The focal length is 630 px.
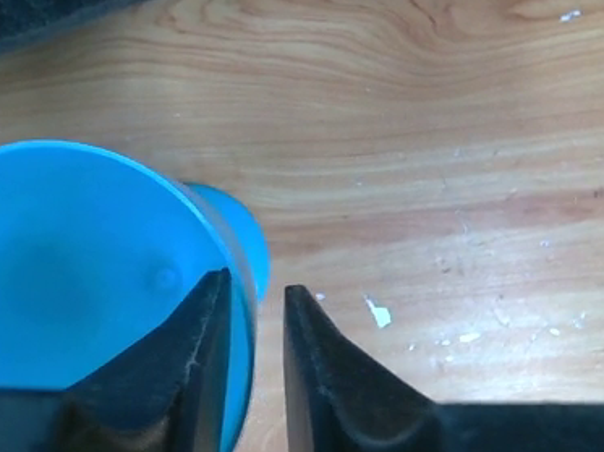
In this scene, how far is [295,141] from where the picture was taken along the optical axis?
0.954ft

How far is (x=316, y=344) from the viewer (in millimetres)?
103

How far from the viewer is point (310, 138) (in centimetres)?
29.1

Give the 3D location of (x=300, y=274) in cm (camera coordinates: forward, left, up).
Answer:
(29.2, 0.1, -2.2)

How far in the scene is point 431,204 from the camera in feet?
0.960

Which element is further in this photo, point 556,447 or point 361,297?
point 361,297

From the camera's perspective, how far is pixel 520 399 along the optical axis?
0.296m

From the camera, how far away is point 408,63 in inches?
11.46

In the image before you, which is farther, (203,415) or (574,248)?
(574,248)

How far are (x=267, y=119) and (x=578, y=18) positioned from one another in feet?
0.485

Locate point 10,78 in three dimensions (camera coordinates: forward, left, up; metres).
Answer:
(0.287, 0.138, 0.069)

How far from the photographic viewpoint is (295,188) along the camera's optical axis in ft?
0.956

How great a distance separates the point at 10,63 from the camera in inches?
11.30

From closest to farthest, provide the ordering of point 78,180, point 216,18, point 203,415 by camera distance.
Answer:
point 203,415, point 78,180, point 216,18

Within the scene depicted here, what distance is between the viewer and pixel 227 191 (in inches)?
11.44

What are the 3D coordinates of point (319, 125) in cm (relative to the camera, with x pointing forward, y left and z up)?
(29.1, -0.8, 4.6)

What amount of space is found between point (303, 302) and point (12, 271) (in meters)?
0.093

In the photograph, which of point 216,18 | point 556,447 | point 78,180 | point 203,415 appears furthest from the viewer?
point 216,18

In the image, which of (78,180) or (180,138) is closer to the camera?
(78,180)

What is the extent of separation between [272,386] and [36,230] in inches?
5.97

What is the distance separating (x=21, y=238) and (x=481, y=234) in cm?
20.1

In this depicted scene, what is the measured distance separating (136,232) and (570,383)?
20.8 cm

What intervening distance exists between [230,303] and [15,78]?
215 millimetres
